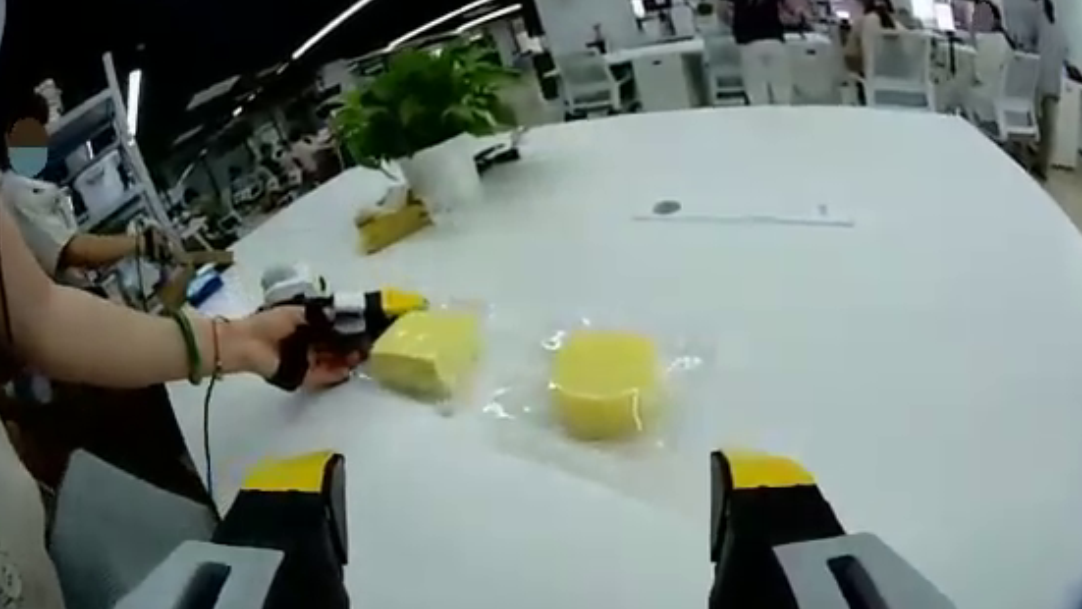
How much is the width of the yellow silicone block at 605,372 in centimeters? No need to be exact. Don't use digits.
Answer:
Eight centimetres
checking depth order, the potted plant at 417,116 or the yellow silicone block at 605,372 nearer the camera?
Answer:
The yellow silicone block
